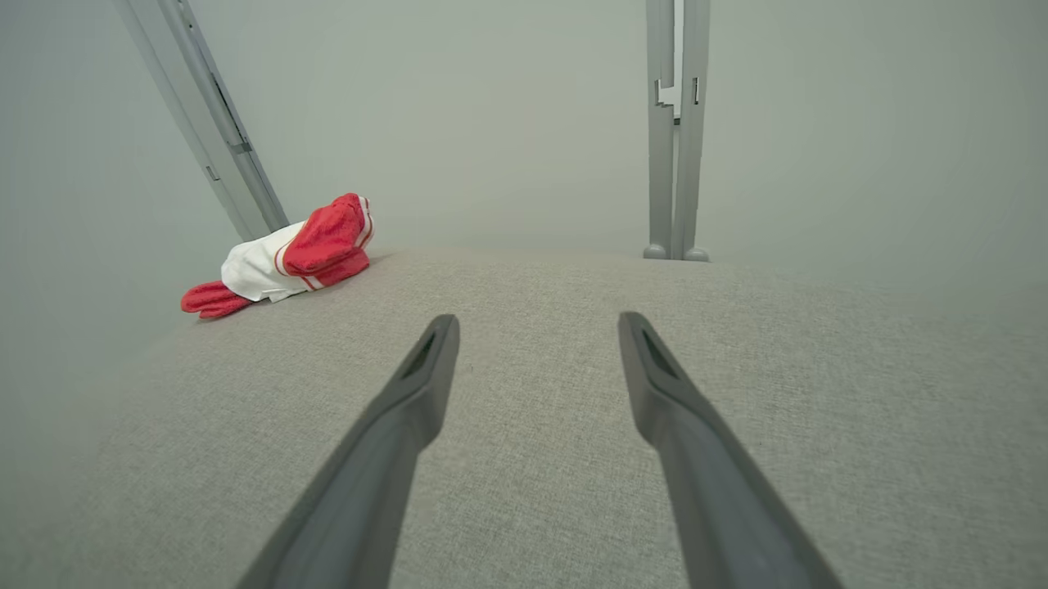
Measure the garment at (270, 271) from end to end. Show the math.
True size ~ 23.8 cm
Edges: (186, 311), (373, 223)
Size in the image = sqrt((373 - 186)**2 + (311 - 223)**2) = 207 px
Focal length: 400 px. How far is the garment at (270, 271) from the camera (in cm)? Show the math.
Distance from the camera = focal length * true size / size in the image = 400 * 23.8 / 207 = 46.0 cm
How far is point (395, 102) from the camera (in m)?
0.773
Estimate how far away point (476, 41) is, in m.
0.653
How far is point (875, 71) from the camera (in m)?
0.470
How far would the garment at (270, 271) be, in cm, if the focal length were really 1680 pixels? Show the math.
Distance from the camera = focal length * true size / size in the image = 1680 * 23.8 / 207 = 193.2 cm
